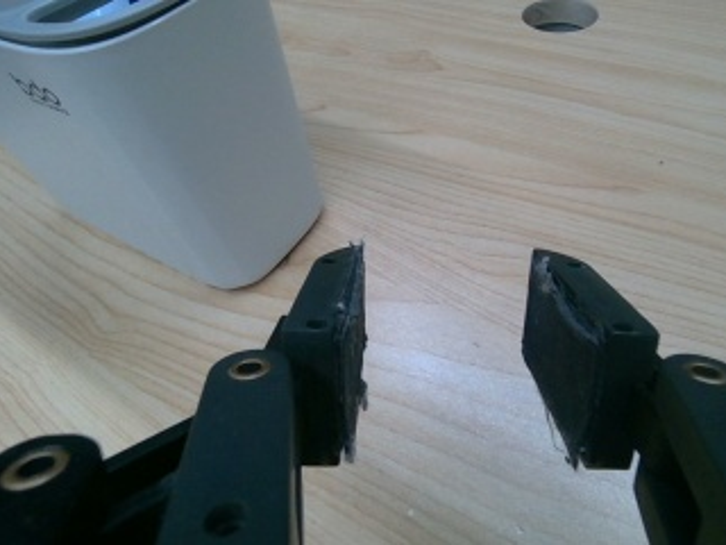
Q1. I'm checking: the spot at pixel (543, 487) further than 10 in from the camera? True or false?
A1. false

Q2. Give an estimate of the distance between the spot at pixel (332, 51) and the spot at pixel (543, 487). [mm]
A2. roughly 296 mm

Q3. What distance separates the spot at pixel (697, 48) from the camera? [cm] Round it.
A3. The depth is 27 cm.

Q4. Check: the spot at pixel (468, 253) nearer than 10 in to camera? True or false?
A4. true

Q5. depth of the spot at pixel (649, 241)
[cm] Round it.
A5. It's roughly 20 cm from the lens.

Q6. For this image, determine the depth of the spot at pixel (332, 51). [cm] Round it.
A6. Around 34 cm.

